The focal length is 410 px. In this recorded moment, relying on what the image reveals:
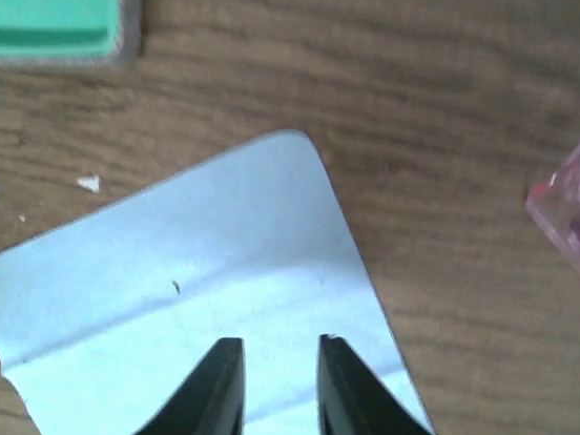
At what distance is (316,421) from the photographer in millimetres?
145

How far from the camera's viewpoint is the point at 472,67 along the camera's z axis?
0.410 feet

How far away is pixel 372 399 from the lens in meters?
0.065

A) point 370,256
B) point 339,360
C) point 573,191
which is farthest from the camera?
point 370,256

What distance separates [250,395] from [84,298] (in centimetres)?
6.8

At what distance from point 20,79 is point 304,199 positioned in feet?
0.332

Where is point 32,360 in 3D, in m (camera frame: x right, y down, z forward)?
(-0.095, 0.053, 0.146)

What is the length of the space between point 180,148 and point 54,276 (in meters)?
0.065

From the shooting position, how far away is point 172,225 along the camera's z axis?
136mm

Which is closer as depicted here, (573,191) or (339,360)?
(339,360)

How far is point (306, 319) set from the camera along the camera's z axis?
0.457 feet

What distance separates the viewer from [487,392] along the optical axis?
14.1 cm

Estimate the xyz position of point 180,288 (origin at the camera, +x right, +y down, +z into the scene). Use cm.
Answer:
(-3.8, 2.4, 13.9)

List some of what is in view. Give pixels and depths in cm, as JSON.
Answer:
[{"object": "light blue cloth", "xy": [192, 277], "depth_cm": 13.8}]

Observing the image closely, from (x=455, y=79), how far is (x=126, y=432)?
0.545 feet

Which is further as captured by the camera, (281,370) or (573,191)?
(281,370)

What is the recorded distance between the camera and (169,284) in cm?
13.9

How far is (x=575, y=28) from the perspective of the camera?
0.122m
